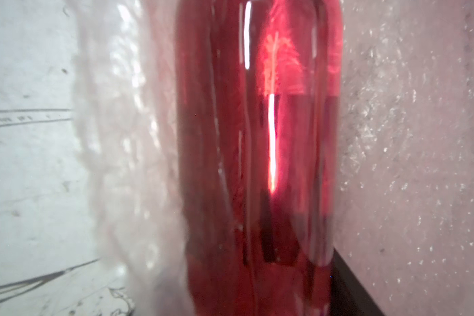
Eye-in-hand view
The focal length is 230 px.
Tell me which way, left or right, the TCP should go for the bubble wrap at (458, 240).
right

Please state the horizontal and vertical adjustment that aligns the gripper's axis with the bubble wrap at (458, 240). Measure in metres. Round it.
right: 0.14, down: 0.05

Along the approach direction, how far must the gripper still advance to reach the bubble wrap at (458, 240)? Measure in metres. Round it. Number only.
0.05

